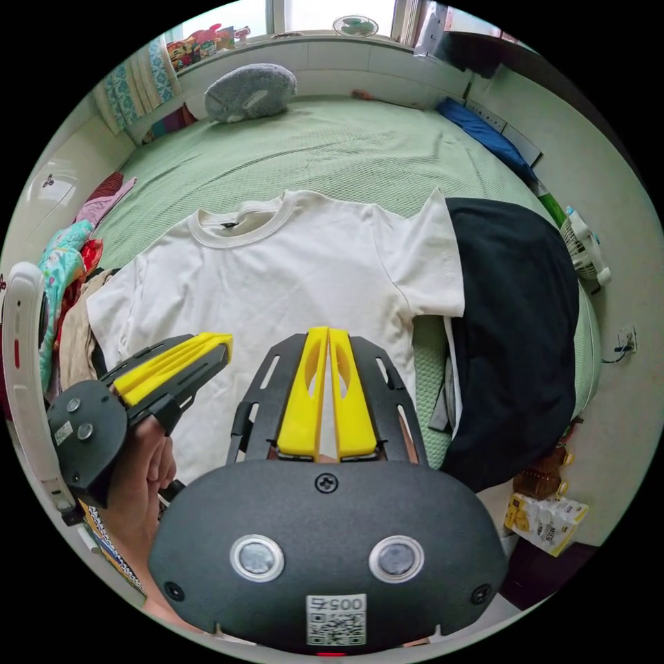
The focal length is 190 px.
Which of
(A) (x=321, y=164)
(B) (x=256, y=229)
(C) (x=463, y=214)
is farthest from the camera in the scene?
(A) (x=321, y=164)

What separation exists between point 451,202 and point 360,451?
0.299 meters

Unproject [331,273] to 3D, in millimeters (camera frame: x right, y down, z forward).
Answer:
(-3, -86, 257)

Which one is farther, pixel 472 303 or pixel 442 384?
pixel 442 384

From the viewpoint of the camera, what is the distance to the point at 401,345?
23.9cm

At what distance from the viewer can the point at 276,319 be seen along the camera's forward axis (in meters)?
0.248

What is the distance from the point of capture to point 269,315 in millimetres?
249

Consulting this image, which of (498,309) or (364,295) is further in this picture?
(364,295)

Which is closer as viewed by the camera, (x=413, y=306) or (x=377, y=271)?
(x=413, y=306)

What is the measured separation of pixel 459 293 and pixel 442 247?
0.066m

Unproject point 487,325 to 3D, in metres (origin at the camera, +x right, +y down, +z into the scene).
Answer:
(0.162, -0.011, 0.165)

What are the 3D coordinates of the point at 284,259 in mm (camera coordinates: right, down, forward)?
(-72, -112, 263)

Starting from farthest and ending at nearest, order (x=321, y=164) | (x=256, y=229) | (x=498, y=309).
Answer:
1. (x=321, y=164)
2. (x=256, y=229)
3. (x=498, y=309)

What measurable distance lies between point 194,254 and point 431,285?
0.373 m

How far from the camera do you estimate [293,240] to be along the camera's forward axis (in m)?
0.270

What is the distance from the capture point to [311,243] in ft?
0.885

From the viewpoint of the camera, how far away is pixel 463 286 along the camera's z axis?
0.190 m

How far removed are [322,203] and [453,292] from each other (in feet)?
0.845

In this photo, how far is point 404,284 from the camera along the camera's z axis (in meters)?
0.233

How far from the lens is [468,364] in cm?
18.1

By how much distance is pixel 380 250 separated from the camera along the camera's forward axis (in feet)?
0.885

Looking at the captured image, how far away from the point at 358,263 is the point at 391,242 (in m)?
0.071

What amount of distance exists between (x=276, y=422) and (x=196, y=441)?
26.4 centimetres
